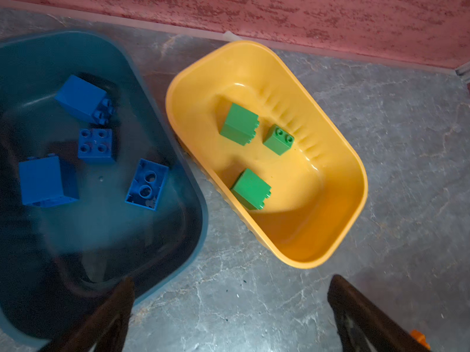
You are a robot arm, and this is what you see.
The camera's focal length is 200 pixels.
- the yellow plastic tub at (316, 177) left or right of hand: right
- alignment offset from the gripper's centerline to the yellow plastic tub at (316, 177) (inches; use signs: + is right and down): (5.2, 2.0)
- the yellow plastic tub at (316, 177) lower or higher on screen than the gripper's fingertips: higher
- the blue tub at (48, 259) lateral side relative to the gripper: left
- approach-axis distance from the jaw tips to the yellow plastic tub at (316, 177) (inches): 8.1
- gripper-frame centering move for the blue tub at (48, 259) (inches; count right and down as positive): (-7.0, 2.7)
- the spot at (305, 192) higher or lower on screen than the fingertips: higher
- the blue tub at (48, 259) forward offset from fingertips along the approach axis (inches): 3.1
